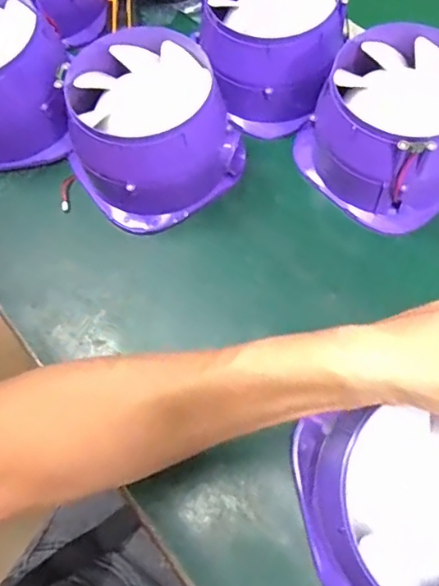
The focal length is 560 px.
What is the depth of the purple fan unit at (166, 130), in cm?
47.1
